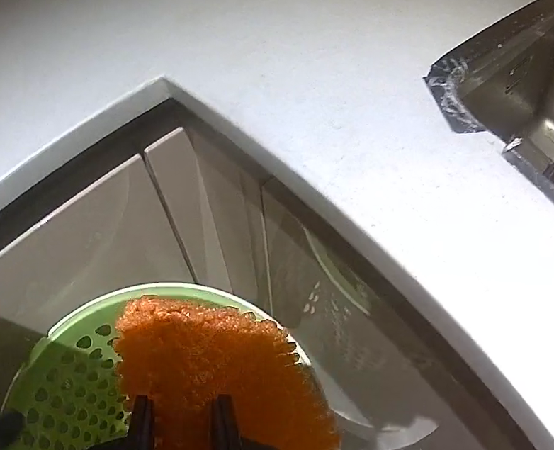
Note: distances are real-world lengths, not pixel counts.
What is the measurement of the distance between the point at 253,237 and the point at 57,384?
21.8 centimetres

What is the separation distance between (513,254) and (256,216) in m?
0.182

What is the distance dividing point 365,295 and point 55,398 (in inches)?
11.41

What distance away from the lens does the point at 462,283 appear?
16.8cm

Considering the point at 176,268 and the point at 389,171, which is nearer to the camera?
the point at 389,171

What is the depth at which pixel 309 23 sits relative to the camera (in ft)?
0.932

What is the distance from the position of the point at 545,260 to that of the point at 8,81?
1.197 ft

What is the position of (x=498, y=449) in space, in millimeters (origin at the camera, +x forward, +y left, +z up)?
(185, -123, -107)

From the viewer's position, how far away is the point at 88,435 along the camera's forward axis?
1.281 feet

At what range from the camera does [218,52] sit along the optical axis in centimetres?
26.6

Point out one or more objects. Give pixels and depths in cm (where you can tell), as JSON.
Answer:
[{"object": "green perforated basket", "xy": [55, 401], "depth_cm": 33.4}, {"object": "white counter", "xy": [253, 46], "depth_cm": 26.8}, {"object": "orange foam net", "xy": [218, 372]}]

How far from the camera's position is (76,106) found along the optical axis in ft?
0.804

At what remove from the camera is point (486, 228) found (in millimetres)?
183

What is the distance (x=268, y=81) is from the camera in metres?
0.244

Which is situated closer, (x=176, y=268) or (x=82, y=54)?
(x=82, y=54)

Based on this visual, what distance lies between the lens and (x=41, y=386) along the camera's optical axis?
31.4 centimetres

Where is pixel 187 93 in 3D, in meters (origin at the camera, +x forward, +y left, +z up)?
(0.245, 0.049, 0.078)

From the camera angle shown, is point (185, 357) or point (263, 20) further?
point (263, 20)
